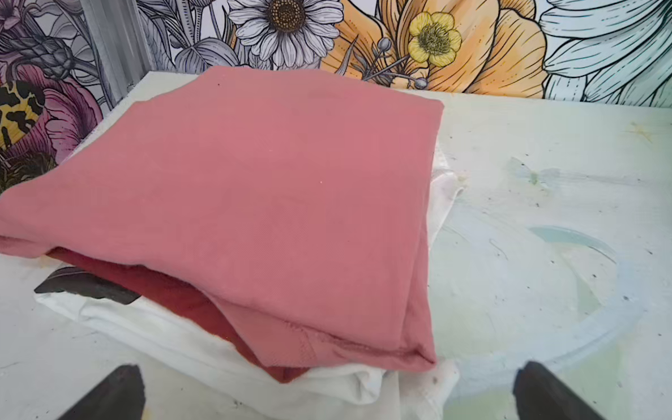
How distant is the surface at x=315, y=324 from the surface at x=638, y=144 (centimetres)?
36.2 centimetres
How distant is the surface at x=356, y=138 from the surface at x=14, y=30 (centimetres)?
30.7 centimetres
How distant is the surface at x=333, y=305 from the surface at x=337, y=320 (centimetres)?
0.7 centimetres
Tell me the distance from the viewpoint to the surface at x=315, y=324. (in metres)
0.177 metres
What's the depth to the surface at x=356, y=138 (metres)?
0.265 metres
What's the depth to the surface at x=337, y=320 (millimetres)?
178 millimetres
